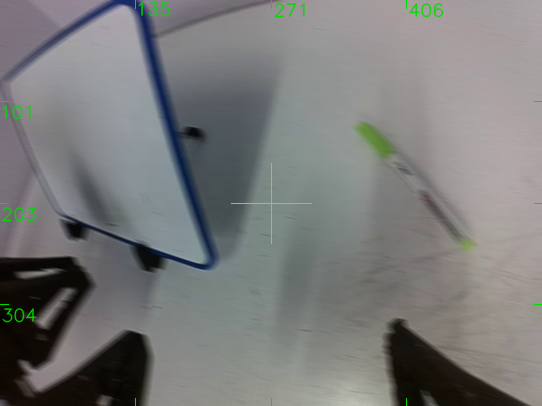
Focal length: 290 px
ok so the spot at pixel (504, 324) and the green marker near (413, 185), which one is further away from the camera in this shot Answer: the green marker near (413, 185)
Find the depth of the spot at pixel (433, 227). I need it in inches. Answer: 7.9 in
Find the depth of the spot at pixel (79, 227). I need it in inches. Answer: 13.4 in
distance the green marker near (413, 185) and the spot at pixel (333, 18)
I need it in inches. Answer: 10.1 in
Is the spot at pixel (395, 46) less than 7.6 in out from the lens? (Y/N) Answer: N
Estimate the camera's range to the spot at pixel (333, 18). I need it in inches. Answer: 12.8 in
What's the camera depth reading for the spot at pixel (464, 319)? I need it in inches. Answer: 6.6 in
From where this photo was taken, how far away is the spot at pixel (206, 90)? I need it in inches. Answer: 14.4 in
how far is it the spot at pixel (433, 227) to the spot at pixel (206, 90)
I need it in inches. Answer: 12.4 in
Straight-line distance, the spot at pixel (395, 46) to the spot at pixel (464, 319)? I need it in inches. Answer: 11.1 in
